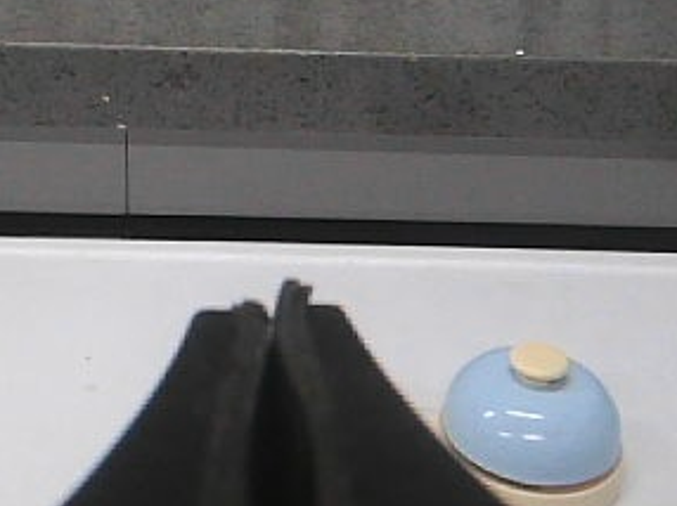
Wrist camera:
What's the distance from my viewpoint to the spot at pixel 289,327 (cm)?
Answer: 11.3 cm.
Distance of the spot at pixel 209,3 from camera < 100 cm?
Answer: Yes.
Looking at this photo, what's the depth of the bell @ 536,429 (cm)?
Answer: 38.8 cm.
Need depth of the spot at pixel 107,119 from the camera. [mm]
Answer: 509 mm.
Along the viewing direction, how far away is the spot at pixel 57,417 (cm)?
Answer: 42.5 cm.
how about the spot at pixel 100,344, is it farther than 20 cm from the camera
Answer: Yes.
